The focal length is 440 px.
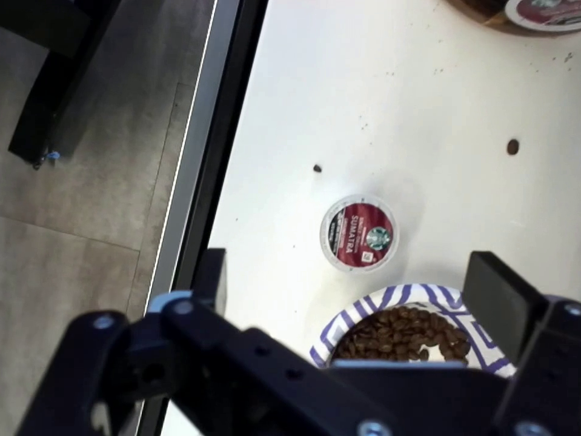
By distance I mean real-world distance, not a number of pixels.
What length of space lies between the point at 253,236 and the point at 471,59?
19.1 centimetres

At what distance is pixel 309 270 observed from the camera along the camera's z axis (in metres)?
0.325

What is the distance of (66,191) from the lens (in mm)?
1144

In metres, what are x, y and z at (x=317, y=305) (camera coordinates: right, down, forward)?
(0.019, 0.065, 0.330)

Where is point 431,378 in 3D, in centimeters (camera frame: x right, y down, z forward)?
(2.9, 3.3, 9.5)

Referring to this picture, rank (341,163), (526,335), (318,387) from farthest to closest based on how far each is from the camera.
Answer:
(341,163) → (526,335) → (318,387)

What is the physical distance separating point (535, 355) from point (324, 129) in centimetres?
23.5

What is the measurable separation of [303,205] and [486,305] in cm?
18.0

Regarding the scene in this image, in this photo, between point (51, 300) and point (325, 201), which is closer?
point (325, 201)

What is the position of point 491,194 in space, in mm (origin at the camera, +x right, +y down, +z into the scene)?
(141, -17, 324)

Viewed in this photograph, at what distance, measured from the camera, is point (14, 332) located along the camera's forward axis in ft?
3.943

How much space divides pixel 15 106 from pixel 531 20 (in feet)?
3.932

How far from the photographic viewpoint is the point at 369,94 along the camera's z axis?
12.13 inches

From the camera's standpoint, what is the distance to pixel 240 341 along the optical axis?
9.4 centimetres

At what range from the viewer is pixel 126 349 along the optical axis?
0.340 feet

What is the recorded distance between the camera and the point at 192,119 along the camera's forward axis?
35.2cm

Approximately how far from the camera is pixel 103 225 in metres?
1.163

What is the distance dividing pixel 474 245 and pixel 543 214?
5.3cm

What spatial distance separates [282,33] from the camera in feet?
0.981

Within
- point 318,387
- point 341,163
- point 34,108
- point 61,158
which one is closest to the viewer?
point 318,387

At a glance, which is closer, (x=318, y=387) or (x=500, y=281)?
(x=318, y=387)

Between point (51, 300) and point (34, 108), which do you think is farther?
point (51, 300)

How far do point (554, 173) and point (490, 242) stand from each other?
0.064 meters
